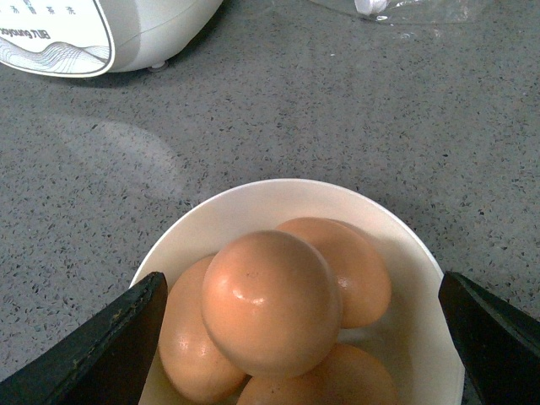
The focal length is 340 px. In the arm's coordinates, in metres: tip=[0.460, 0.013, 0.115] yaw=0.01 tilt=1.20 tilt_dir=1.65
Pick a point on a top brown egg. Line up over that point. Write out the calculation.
Top brown egg: pixel (270, 313)
Going straight down, the gripper lands at: (297, 281)
Gap right in the picture ≈ -0.007 m
Gap up in the picture ≈ -0.013 m
Picture right, in the arm's axes = (cos(yaw), sin(yaw)) = (cos(0.01), sin(0.01)) = (1.000, 0.010)
Picture up, in the arm's axes = (-sin(yaw), cos(yaw)) = (-0.010, 1.000)
Move = gap right * picture right + gap up * picture up = -0.007 * (1.000, 0.010) + (-0.013) * (-0.010, 1.000) = (-0.007, -0.013) m
Goal = tip + move = (0.460, 0.013) + (-0.007, -0.013) = (0.453, 0.000) m
Distance to move = sqrt((-0.007)^2 + (-0.013)^2) = 0.015 m
Lined up before moving (within 0.02 m)? 0.015 < 0.02, so yes
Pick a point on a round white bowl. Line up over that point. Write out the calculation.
Round white bowl: pixel (229, 218)
Going straight down, the gripper lands at: (297, 281)
Gap right in the picture ≈ -0.031 m
Gap up in the picture ≈ 0.042 m
Picture right, in the arm's axes = (cos(yaw), sin(yaw)) = (cos(0.01), sin(0.01)) = (1.000, 0.010)
Picture up, in the arm's axes = (-sin(yaw), cos(yaw)) = (-0.010, 1.000)
Move = gap right * picture right + gap up * picture up = -0.031 * (1.000, 0.010) + 0.042 * (-0.010, 1.000) = (-0.031, 0.042) m
Goal = tip + move = (0.460, 0.013) + (-0.031, 0.042) = (0.429, 0.055) m
Distance to move = sqrt((-0.031)^2 + 0.042^2) = 0.052 m
Lined up before moving (within 0.02 m)? 0.052 >= 0.02, so no
